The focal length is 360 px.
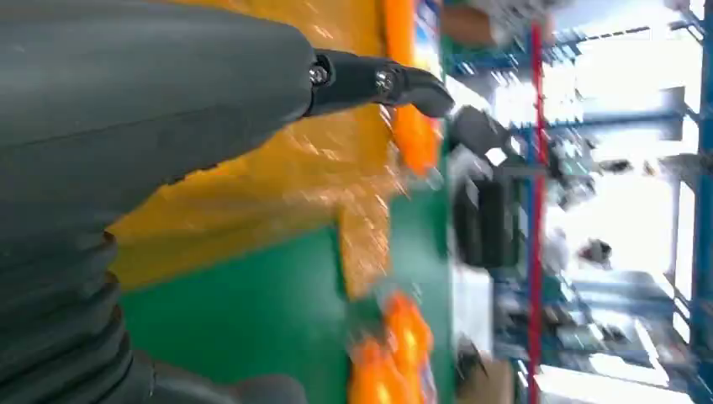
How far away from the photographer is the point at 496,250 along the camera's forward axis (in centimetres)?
96.6

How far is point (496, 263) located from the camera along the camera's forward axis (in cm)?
97.9

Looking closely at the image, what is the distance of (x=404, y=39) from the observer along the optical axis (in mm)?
491

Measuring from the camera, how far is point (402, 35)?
1.612 feet

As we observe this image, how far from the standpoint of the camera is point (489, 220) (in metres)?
0.964

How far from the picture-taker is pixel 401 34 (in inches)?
19.37

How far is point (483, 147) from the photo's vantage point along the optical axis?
34.72 inches

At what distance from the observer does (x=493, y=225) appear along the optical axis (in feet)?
3.161
